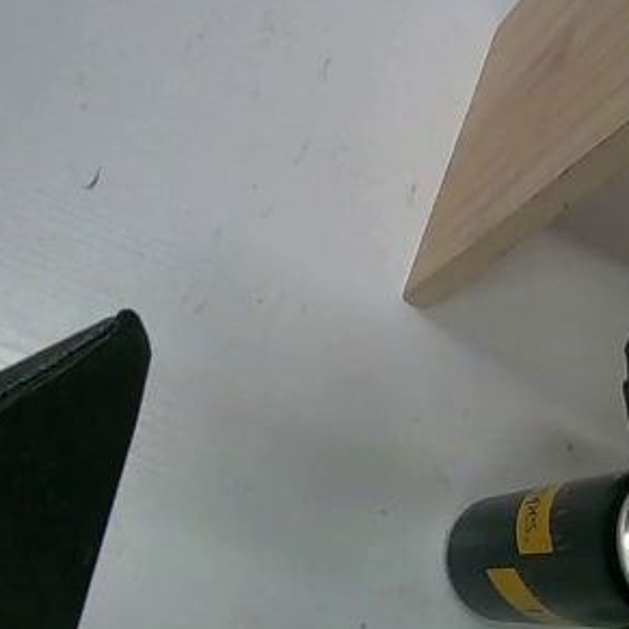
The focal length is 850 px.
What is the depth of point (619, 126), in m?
0.276
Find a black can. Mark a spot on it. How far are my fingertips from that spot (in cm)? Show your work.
Where the fingertips would meet: pixel (382, 342), depth ≈ 14.9 cm
Black can: pixel (560, 550), depth ≈ 31.0 cm
Forward = object depth − fingertip depth = 31.0 − 14.9 = 16.1 cm
Right of the fingertips ≈ 5.9 cm
Down from the fingertips ≈ 9.6 cm
Total distance = √(forward² + right² + down²) = √(16.1² + 5.9² + 9.6²) = 19.7 cm
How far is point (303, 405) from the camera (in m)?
0.404
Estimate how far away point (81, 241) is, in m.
0.390
